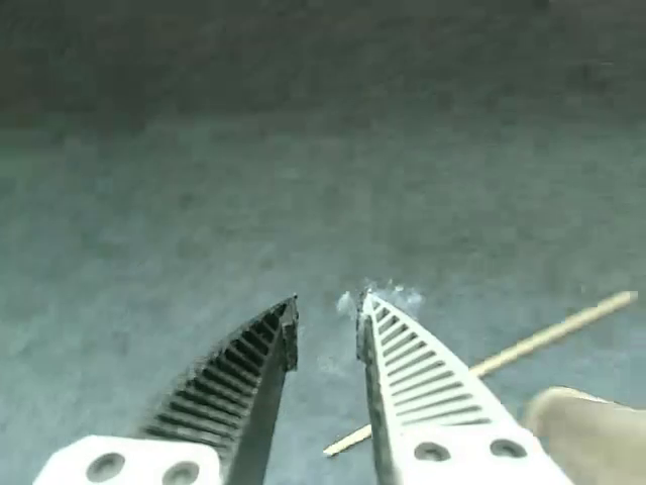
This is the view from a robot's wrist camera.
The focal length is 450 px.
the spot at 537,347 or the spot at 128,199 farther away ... spot at 128,199
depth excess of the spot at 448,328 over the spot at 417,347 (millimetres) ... 164
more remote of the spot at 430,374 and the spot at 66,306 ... spot at 66,306
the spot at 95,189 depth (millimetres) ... 326
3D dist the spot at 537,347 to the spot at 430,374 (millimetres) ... 193
